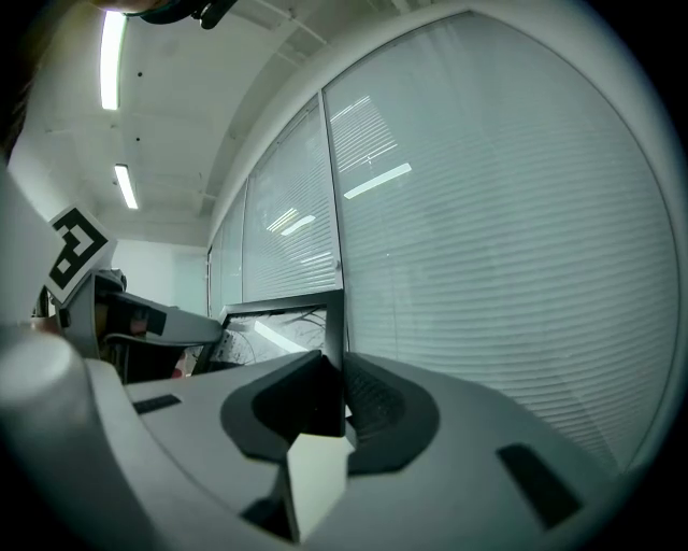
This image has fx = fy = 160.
(1) How far away does pixel x=374, y=177 sit from the point where this was shot? A rough figure will do. Reply in plain English.
Solution: Seen from the camera, pixel x=374, y=177 lies at a depth of 48 centimeters.
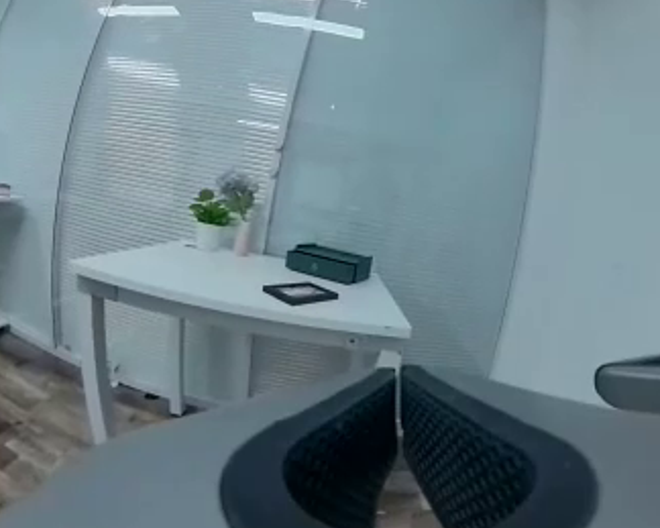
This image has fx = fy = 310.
(2) How far away does pixel x=328, y=98 sit from the point where this was shot? A rough figure will do. Reply in plain English.
Solution: Seen from the camera, pixel x=328, y=98 lies at a depth of 113 centimeters.
